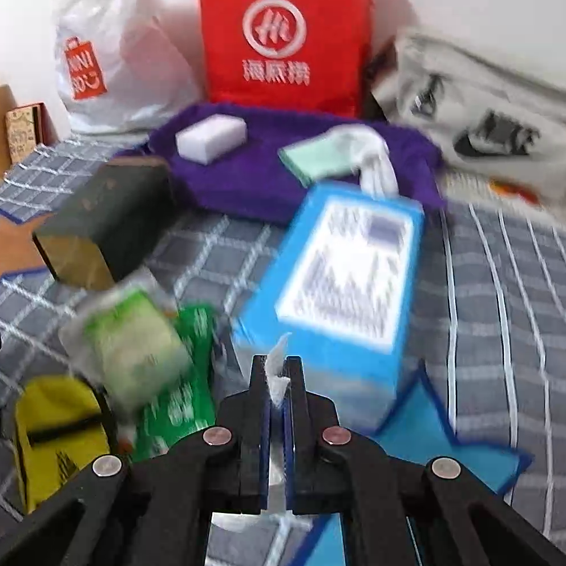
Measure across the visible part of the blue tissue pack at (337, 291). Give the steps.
Physical span ≈ 8.9 cm
Edge pixels: (273, 258), (408, 327)
Apparent span = √((408 − 273)² + (327 − 258)²) = 152 px
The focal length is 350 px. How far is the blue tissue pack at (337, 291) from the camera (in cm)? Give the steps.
Distance = focal length × physical span ÷ apparent span = 350 × 8.9 ÷ 152 = 20.5 cm
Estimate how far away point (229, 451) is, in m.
0.073
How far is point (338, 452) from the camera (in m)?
0.071
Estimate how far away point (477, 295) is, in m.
0.253
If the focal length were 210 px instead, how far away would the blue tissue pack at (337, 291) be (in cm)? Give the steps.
Distance = focal length × physical span ÷ apparent span = 210 × 8.9 ÷ 152 = 12.3 cm
